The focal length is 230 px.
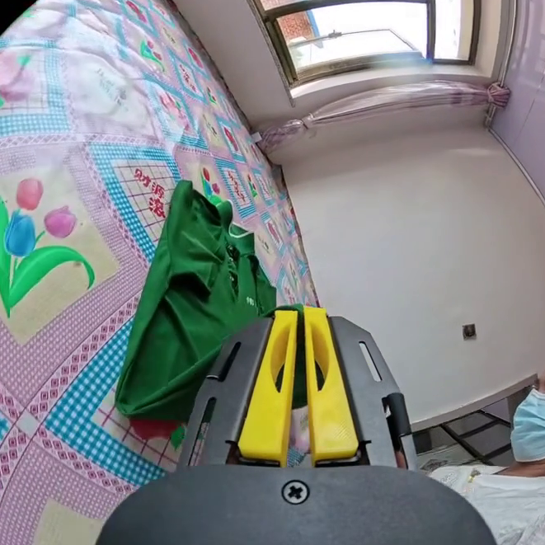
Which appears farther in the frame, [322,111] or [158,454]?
[322,111]

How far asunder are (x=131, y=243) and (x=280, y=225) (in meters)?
1.19

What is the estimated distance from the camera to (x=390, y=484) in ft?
0.12

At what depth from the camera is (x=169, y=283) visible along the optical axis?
331 mm

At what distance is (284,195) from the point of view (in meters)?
1.95

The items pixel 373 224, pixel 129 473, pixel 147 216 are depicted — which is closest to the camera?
pixel 129 473

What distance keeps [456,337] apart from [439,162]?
1311 mm

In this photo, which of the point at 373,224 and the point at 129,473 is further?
the point at 373,224

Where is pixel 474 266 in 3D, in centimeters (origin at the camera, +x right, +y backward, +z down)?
(131.7, -115.9, -10.0)

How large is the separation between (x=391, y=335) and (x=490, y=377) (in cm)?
77.4

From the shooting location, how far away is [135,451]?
0.17 m

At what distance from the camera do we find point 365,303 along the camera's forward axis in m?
1.42

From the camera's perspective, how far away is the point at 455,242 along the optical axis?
1.25 meters

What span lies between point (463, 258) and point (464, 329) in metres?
0.48

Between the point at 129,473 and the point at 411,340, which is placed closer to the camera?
the point at 129,473

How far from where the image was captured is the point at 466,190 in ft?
4.18

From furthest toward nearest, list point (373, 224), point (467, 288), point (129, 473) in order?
point (373, 224) → point (467, 288) → point (129, 473)

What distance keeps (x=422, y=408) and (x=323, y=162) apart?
198.9cm

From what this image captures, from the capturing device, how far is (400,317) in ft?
4.28

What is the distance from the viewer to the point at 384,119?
1444 millimetres

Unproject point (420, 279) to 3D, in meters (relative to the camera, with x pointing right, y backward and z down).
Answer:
(0.954, -1.301, 0.011)

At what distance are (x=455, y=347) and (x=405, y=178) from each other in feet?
4.11

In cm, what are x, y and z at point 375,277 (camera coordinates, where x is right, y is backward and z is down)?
(67.9, -143.4, 1.7)
